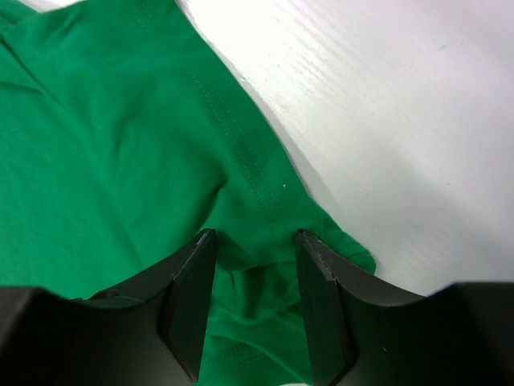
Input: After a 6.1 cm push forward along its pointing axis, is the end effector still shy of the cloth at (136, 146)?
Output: No.
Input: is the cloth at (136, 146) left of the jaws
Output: Yes.
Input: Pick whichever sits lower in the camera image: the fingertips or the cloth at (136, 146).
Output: The fingertips.
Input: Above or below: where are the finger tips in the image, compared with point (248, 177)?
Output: Below.
